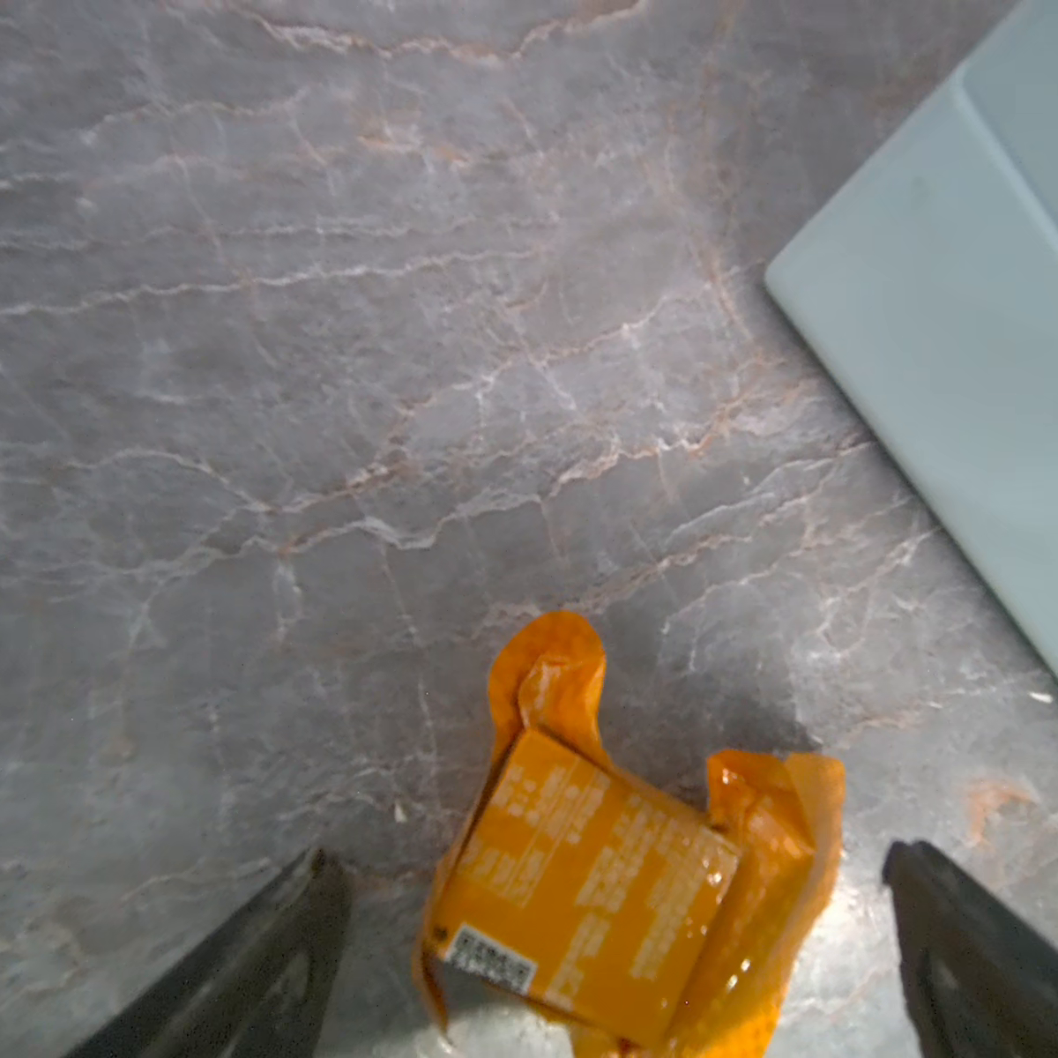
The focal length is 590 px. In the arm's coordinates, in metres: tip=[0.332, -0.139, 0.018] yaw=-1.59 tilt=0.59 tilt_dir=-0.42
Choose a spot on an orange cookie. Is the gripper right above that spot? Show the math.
Orange cookie: pixel (599, 881)
Where the gripper would land: (615, 869)
Error right in the picture ~ -0.004 m
Error up in the picture ~ 0.001 m
Picture right, in the arm's axes = (cos(yaw), sin(yaw)) = (cos(-1.59), sin(-1.59)) = (-0.019, -1.000)
Picture up, in the arm's axes = (-sin(yaw), cos(yaw)) = (1.000, -0.019)
Move = error right * picture right + error up * picture up = -0.004 * (-0.019, -1.000) + 0.001 * (1.000, -0.019) = (0.001, 0.004) m
Target = tip + move = (0.332, -0.139) + (0.001, 0.004) = (0.333, -0.135) m
Length of the move = sqrt(0.001**2 + 0.004**2) = 0.004 m
Lined up (within 0.02 m)? 0.004 < 0.02, so yes
